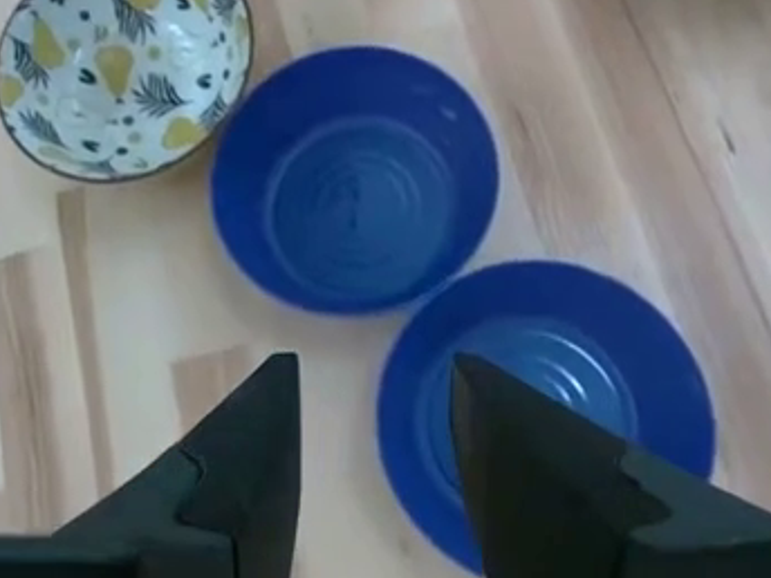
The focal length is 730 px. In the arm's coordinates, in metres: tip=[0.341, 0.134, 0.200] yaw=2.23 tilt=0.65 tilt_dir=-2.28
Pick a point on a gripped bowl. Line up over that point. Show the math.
Gripped bowl: pixel (126, 52)
Where the gripper would land: (408, 430)
Offset right in the picture ≈ -0.133 m
Offset up in the picture ≈ 0.186 m
Picture right, in the arm's axes = (cos(yaw), sin(yaw)) = (cos(2.23), sin(2.23)) = (-0.612, 0.790)
Picture up, in the arm's axes = (-sin(yaw), cos(yaw)) = (-0.790, -0.612)
Move = offset right * picture right + offset up * picture up = -0.133 * (-0.612, 0.790) + 0.186 * (-0.790, -0.612) = (-0.066, -0.219) m
New position = tip + move = (0.341, 0.134) + (-0.066, -0.219) = (0.275, -0.085) m
Length of the move = sqrt((-0.066)^2 + (-0.219)^2) = 0.229 m
Lined up before moving (within 0.02 m)? 0.229 >= 0.02, so no
